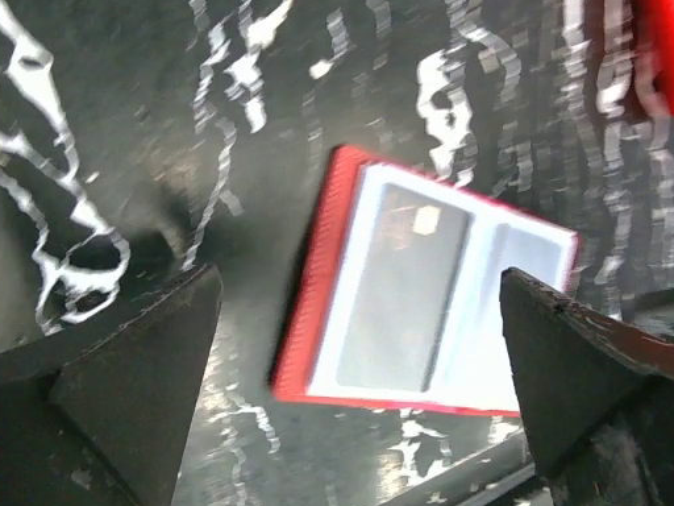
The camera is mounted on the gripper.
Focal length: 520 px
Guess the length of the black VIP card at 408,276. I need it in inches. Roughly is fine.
approximately 3in
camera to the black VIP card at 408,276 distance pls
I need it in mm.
approximately 220mm
